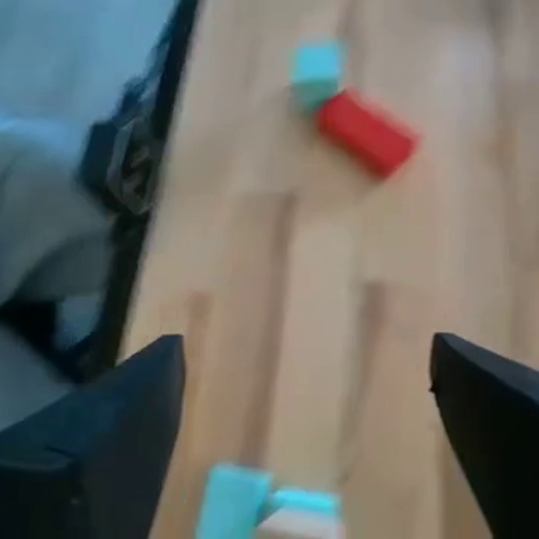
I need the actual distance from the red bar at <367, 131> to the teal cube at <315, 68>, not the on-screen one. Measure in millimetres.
approx 52 mm
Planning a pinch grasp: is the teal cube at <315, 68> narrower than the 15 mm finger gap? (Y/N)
N
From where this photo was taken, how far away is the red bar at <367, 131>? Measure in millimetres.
That's 302 mm.
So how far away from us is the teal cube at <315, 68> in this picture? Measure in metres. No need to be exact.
It's roughly 0.31 m from the lens.
